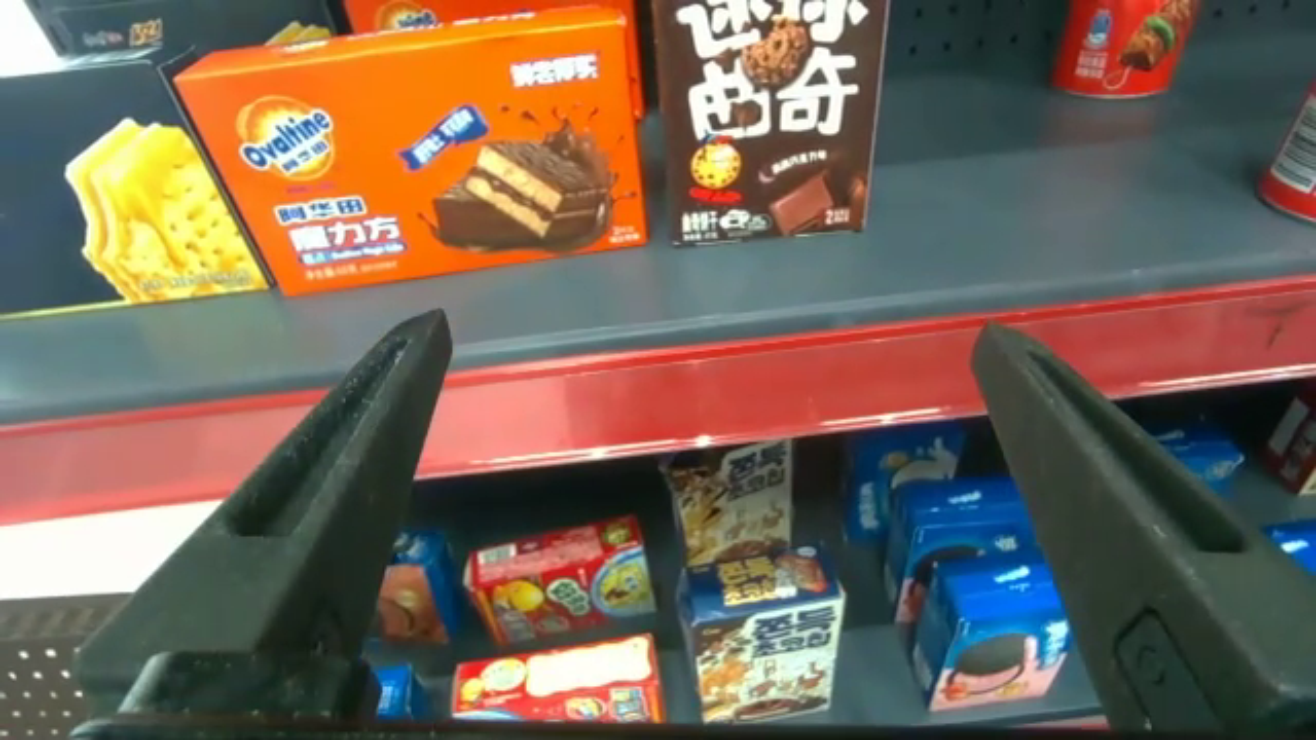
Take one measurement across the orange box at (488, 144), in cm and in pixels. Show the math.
Real span ≈ 17.4 cm
Endpoints: (222, 177), (634, 126)
Span in pixels = √((634 − 222)² + (177 − 126)²) = 415 px
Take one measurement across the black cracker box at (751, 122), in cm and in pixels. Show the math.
Real span ≈ 9.0 cm
Endpoints: (665, 122), (874, 122)
Span in pixels = 874 − 665 = 209 px
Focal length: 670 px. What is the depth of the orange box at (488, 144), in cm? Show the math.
Depth = focal length × real span ÷ span in pixels = 670 × 17.4 ÷ 415 = 28.1 cm
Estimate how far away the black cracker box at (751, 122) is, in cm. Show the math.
Depth = focal length × real span ÷ span in pixels = 670 × 9.0 ÷ 209 = 28.9 cm
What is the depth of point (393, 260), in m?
0.308
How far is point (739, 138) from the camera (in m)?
0.286
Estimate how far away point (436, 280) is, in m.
0.313
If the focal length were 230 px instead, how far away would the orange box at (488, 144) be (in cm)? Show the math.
Depth = focal length × real span ÷ span in pixels = 230 × 17.4 ÷ 415 = 9.6 cm
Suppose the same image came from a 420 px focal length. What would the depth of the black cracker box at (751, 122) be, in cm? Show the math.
Depth = focal length × real span ÷ span in pixels = 420 × 9.0 ÷ 209 = 18.1 cm
